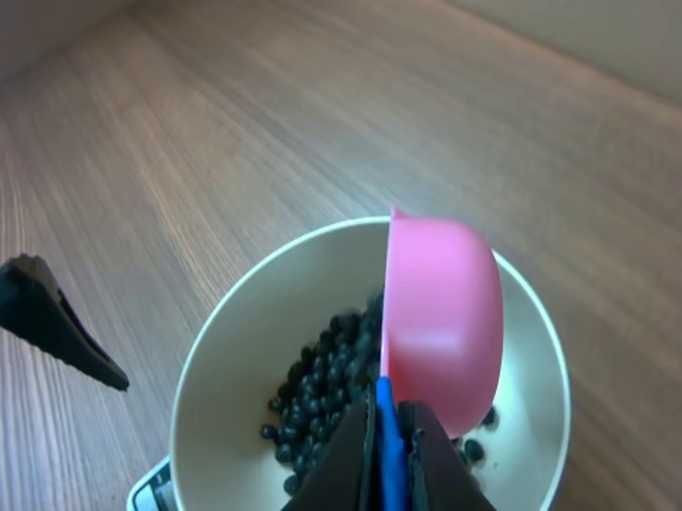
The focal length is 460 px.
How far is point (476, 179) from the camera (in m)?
0.364
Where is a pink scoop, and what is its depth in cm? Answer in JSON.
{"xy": [444, 290], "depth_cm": 12.5}
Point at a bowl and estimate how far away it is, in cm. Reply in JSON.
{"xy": [317, 278], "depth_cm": 25.0}
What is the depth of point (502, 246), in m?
0.326
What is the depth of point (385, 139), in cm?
41.2
